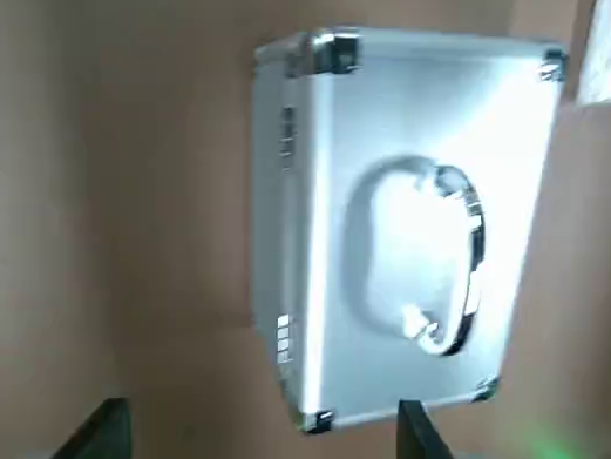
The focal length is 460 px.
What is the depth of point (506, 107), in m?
0.258
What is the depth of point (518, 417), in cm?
60.3
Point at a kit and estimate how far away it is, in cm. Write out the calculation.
Position in the image: (406, 217)
Opposite edges: (382, 418), (412, 32)
Size in pixels = sqrt((412 - 382)**2 + (418 - 32)**2) = 387 px
Real size ~ 23.9 cm
Depth = focal length * real size / size in pixels = 460 * 23.9 / 387 = 28.4 cm
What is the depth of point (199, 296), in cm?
41.2
